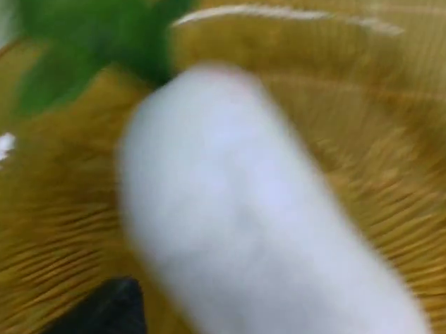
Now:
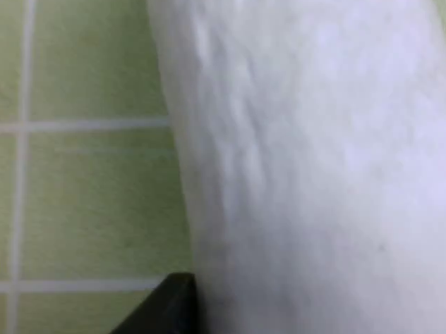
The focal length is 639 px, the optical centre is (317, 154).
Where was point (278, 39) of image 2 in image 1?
out of view
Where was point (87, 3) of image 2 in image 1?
out of view
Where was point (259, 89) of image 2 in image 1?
out of view
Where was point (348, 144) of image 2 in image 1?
out of view
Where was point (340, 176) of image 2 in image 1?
out of view
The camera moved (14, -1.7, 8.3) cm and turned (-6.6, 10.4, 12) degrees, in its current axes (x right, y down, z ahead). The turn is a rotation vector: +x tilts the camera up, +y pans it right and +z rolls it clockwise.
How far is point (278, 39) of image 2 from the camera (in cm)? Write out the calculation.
Match in image 1: out of view, so can't triangulate
Estimated depth ≈ 10.1 cm
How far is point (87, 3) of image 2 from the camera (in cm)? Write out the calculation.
Match in image 1: out of view, so can't triangulate
Estimated depth ≈ 16.6 cm
